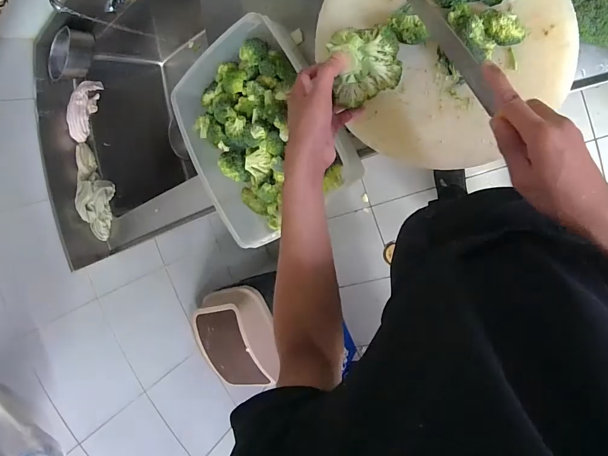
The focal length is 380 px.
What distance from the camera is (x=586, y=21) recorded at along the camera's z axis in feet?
1.12

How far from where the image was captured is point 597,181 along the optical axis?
0.23 meters

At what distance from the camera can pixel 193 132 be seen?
680 mm

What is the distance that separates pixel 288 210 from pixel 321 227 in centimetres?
4.2

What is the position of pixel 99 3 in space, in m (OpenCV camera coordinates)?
(-0.596, -0.541, 0.755)

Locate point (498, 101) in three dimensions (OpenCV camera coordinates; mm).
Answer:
(162, -108, 276)

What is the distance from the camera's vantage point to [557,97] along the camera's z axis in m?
0.36

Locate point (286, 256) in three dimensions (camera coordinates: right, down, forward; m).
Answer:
(-0.020, 0.031, 0.412)

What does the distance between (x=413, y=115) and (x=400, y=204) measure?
956 mm

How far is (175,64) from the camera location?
3.912ft

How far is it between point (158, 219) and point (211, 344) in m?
0.50

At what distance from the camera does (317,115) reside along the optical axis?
389 mm

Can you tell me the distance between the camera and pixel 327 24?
47.8 centimetres

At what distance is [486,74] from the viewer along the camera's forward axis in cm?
27.6

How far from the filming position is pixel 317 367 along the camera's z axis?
0.39 metres
